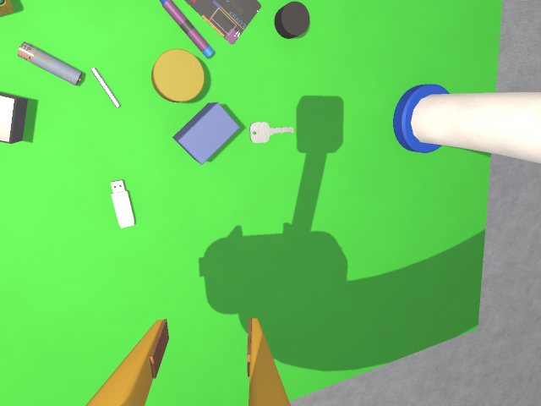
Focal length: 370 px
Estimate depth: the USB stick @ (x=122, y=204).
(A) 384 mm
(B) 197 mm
A

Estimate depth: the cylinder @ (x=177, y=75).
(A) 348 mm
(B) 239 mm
A

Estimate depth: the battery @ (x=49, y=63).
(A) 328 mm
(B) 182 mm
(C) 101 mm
A

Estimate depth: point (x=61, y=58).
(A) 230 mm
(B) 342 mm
B

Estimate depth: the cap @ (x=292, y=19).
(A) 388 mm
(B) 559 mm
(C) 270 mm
A

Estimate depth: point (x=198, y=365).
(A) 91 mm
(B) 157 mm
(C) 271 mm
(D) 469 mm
D

